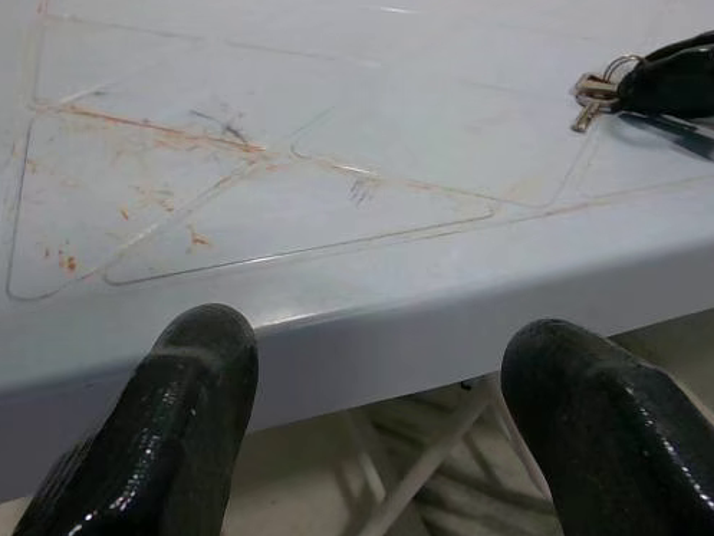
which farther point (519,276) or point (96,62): point (96,62)
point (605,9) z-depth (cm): 43.4
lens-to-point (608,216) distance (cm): 21.8
